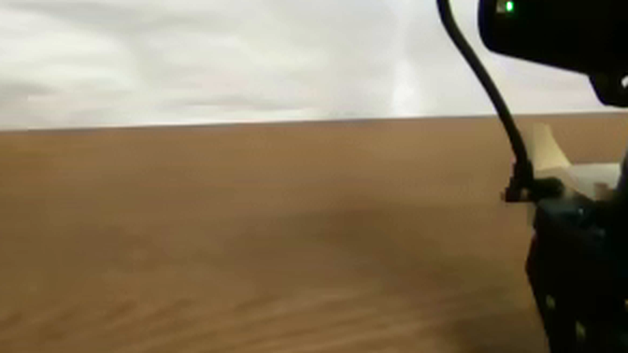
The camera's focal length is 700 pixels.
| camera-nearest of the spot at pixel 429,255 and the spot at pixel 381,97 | spot at pixel 429,255 |
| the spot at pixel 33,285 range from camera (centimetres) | 40.5 |
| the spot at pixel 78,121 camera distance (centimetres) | 61.1 |
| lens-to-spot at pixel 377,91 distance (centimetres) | 67.6 |
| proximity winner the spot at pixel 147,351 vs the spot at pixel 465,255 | spot at pixel 147,351 |
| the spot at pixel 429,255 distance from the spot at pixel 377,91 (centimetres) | 23.8 |
